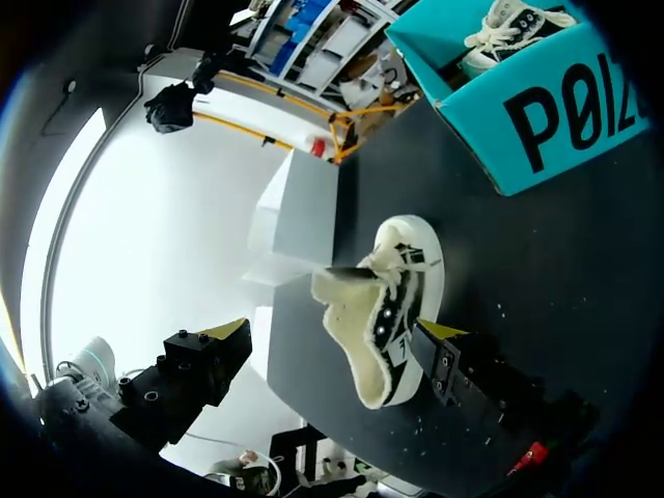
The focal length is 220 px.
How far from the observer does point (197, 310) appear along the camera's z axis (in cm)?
127.1

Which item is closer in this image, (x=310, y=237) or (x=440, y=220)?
(x=440, y=220)

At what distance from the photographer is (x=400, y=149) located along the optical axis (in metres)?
0.381

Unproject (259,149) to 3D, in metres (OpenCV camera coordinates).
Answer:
(-0.675, -0.880, 1.795)

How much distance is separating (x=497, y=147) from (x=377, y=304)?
186mm

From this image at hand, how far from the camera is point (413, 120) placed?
0.363m

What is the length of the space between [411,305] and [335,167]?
468 millimetres

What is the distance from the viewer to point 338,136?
6.949ft

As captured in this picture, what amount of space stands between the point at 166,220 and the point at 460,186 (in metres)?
1.736

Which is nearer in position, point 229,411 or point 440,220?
point 440,220

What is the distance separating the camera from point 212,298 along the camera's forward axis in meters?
1.350

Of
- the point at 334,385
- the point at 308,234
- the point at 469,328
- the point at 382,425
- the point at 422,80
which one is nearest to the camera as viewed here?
the point at 422,80

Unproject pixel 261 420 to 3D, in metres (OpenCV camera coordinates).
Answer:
(-0.552, 1.345, 1.225)

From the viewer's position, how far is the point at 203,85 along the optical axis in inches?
48.91

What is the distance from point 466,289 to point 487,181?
13.9 centimetres

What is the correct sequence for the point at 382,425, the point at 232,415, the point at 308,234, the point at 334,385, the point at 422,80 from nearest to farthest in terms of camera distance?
1. the point at 422,80
2. the point at 382,425
3. the point at 334,385
4. the point at 308,234
5. the point at 232,415

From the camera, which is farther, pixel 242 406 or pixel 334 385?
pixel 242 406

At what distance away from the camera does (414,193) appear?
0.329 metres

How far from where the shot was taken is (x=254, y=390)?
129.3 centimetres

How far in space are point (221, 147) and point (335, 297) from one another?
6.222ft

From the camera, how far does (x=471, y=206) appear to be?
23.5cm

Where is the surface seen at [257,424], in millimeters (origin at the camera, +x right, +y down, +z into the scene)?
(-583, 1377, 1194)

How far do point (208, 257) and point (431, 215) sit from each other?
5.016 ft
